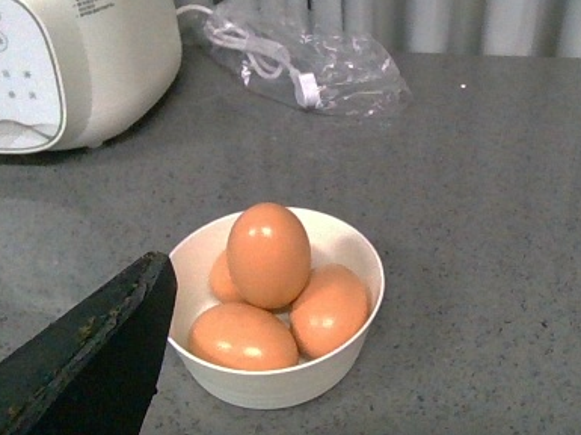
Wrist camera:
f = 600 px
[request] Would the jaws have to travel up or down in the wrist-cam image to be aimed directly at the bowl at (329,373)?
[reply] Down, in the camera frame.
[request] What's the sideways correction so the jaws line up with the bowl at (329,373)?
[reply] Something like 2.2 cm left.
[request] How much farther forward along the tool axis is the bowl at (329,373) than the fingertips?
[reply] Estimated 11.5 cm.
